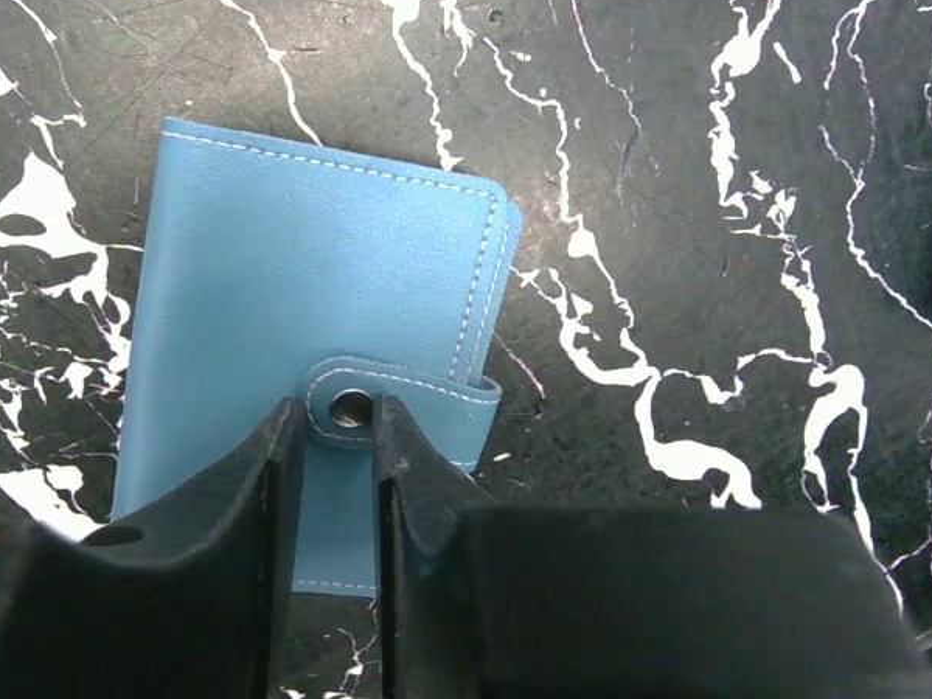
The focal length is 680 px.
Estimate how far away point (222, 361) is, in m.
0.144
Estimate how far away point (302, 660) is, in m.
0.184
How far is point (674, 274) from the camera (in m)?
0.168
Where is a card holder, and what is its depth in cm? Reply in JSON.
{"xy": [326, 264], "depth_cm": 14.3}
